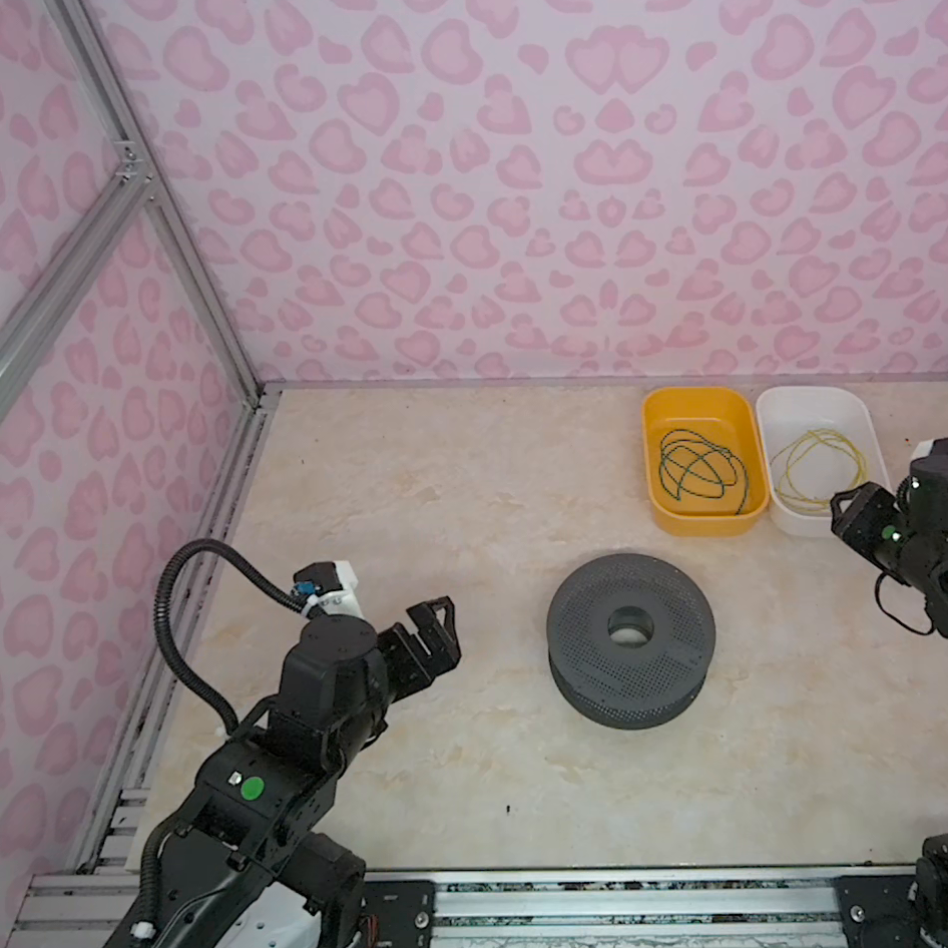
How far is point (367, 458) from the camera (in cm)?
114.1
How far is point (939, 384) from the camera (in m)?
1.264
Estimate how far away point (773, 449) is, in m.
1.074
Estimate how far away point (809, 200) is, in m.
1.023
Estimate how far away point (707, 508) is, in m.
1.068
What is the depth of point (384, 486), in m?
1.112
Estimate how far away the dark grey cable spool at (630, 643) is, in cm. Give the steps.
Actual size ≈ 20.3 cm
Edges: (543, 643), (718, 643)
Size in the image = 718 − 543 = 175 px
Focal length ≈ 750 px
Distance from the camera = focal length × actual size ÷ size in the image = 750 × 20.3 ÷ 175 = 87.0 cm
